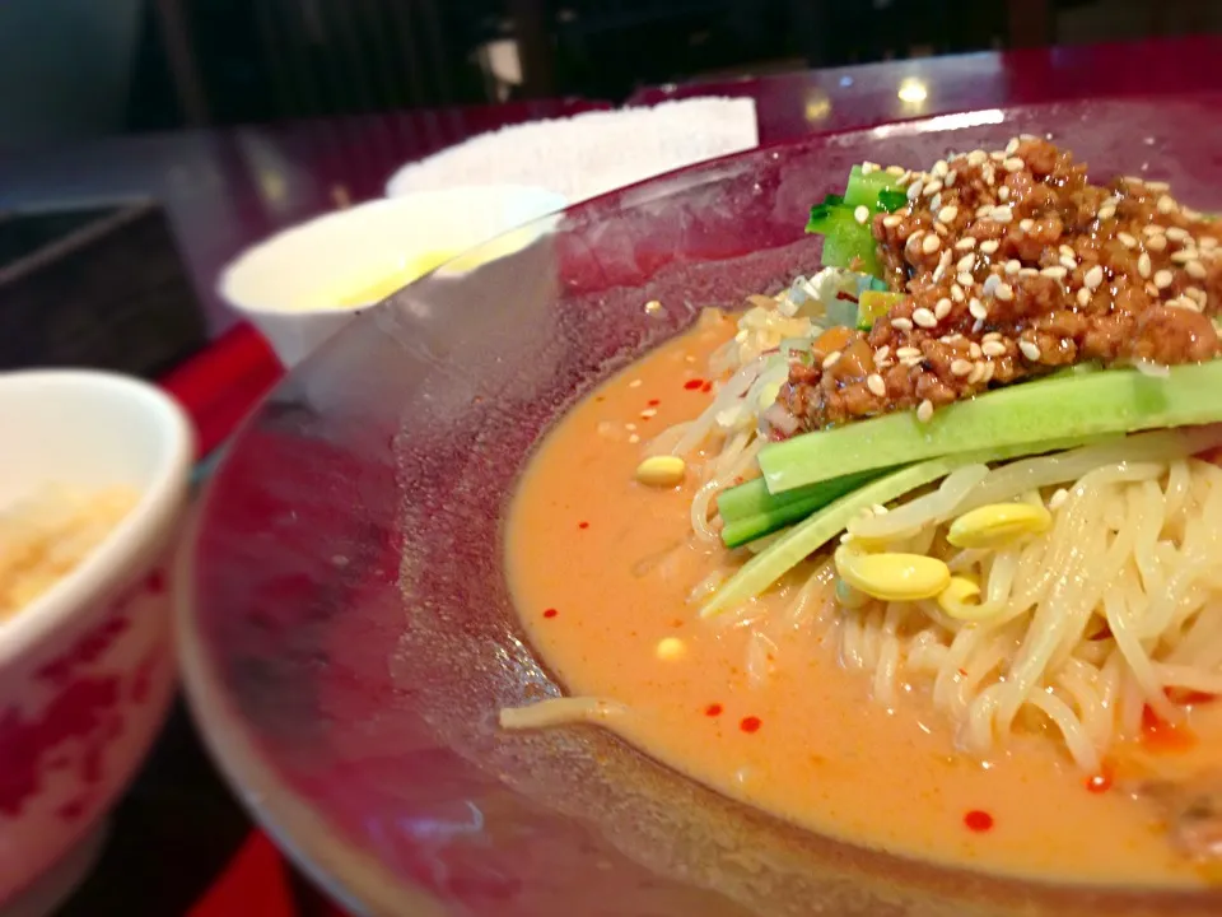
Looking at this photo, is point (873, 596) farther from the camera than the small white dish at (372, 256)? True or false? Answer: False.
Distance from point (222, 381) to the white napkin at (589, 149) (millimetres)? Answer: Somewhere around 130 mm.
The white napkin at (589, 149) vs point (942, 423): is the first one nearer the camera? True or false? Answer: False.
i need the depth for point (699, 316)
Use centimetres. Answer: It's roughly 39 cm from the lens.
